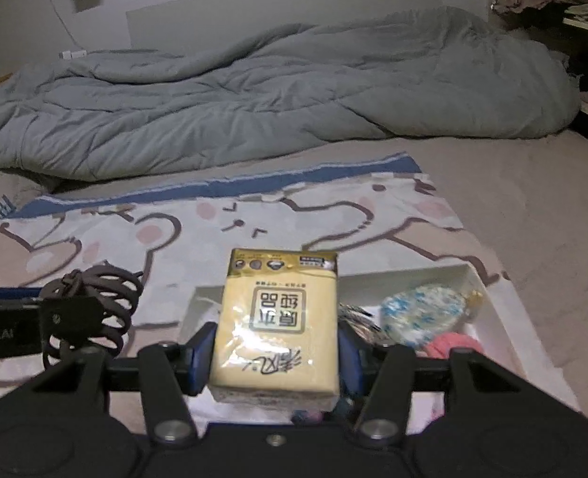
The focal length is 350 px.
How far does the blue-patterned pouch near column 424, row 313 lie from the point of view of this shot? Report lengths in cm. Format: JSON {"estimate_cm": 33.0}
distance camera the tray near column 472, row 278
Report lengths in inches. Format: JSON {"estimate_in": 14.0}
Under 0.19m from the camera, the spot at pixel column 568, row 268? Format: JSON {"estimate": false}
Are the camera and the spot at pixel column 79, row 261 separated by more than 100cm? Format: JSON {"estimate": false}
